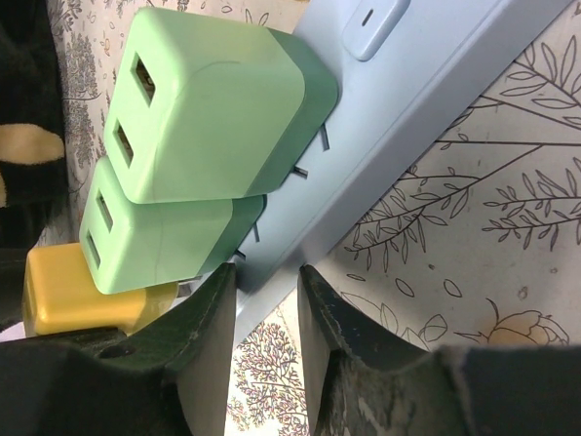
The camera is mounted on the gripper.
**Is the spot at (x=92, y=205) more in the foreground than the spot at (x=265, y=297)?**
Yes.

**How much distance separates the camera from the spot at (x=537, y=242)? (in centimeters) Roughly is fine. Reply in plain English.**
Depth: 10 cm.

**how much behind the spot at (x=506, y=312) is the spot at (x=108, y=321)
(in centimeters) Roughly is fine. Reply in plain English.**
Something like 2 cm.

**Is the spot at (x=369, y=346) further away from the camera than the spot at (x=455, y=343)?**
No.

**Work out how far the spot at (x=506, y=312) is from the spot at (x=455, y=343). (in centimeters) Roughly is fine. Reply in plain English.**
approx 2 cm

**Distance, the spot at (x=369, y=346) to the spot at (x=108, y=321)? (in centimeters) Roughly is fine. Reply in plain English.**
9 cm or so.

